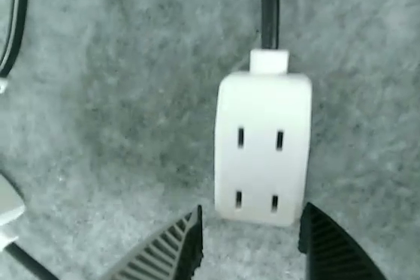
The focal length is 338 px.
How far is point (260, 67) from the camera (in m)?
0.11
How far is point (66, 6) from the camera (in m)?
0.12
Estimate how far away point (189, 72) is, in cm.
12.6
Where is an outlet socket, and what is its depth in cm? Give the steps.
Location: (263, 147)
Edge pixels: (254, 222), (270, 50)
Span in pixels = √((270 - 254)² + (222 - 50)²) = 173 px
Physical span ≈ 5.9 cm
Depth = focal length · physical span / span in pixels = 338 · 5.9 / 173 = 11.5 cm
